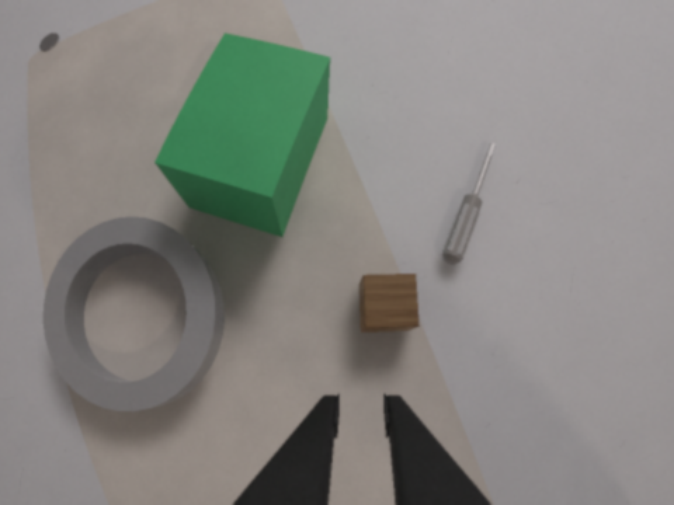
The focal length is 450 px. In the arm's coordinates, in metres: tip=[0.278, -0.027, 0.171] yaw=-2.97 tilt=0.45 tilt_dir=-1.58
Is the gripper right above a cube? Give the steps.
Cube: at (388, 302)
Going straight down, the gripper lands at: (345, 387)
Offset right in the picture ≈ 0.020 m
Offset up in the picture ≈ 0.044 m
Picture right, in the arm's axes = (cos(yaw), sin(yaw)) = (cos(-2.97), sin(-2.97)) = (-0.985, -0.171)
Picture up, in the arm's axes = (-sin(yaw), cos(yaw)) = (0.171, -0.985)
Move = offset right * picture right + offset up * picture up = 0.020 * (-0.985, -0.171) + 0.044 * (0.171, -0.985) = (-0.012, -0.047) m
Target = tip + move = (0.278, -0.027) + (-0.012, -0.047) = (0.266, -0.074) m
Distance to move = sqrt((-0.012)^2 + (-0.047)^2) = 0.049 m
Lined up (within 0.02 m)? 0.049 >= 0.02, so no
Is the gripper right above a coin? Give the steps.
Coin: at (49, 42)
Going straight down, the gripper lands at: (345, 387)
Offset right in the picture ≈ -0.249 m
Offset up in the picture ≈ 0.248 m
Picture right, in the arm's axes = (cos(yaw), sin(yaw)) = (cos(-2.97), sin(-2.97)) = (-0.985, -0.171)
Picture up, in the arm's axes = (-sin(yaw), cos(yaw)) = (0.171, -0.985)
Move = offset right * picture right + offset up * picture up = -0.249 * (-0.985, -0.171) + 0.248 * (0.171, -0.985) = (0.288, -0.202) m
Target = tip + move = (0.278, -0.027) + (0.288, -0.202) = (0.566, -0.229) m
Distance to move = sqrt(0.288^2 + (-0.202)^2) = 0.352 m
Lined up (within 0.02 m)? 0.352 >= 0.02, so no
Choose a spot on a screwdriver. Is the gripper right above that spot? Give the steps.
Screwdriver: at (466, 218)
Going straight down, the gripper lands at: (345, 387)
Offset right in the picture ≈ 0.070 m
Offset up in the picture ≈ 0.098 m
Picture right, in the arm's axes = (cos(yaw), sin(yaw)) = (cos(-2.97), sin(-2.97)) = (-0.985, -0.171)
Picture up, in the arm's axes = (-sin(yaw), cos(yaw)) = (0.171, -0.985)
Move = offset right * picture right + offset up * picture up = 0.070 * (-0.985, -0.171) + 0.098 * (0.171, -0.985) = (-0.052, -0.109) m
Target = tip + move = (0.278, -0.027) + (-0.052, -0.109) = (0.226, -0.136) m
Distance to move = sqrt((-0.052)^2 + (-0.109)^2) = 0.121 m
Lined up (within 0.02 m)? 0.121 >= 0.02, so no
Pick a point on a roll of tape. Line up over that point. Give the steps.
Roll of tape: at (73, 300)
Going straight down, the gripper lands at: (345, 387)
Offset right in the picture ≈ -0.160 m
Offset up in the picture ≈ 0.040 m
Picture right, in the arm's axes = (cos(yaw), sin(yaw)) = (cos(-2.97), sin(-2.97)) = (-0.985, -0.171)
Picture up, in the arm's axes = (-sin(yaw), cos(yaw)) = (0.171, -0.985)
Move = offset right * picture right + offset up * picture up = -0.160 * (-0.985, -0.171) + 0.040 * (0.171, -0.985) = (0.164, -0.012) m
Target = tip + move = (0.278, -0.027) + (0.164, -0.012) = (0.442, -0.039) m
Distance to move = sqrt(0.164^2 + (-0.012)^2) = 0.164 m
Lined up to begin with (within 0.02 m)? 0.164 >= 0.02, so no
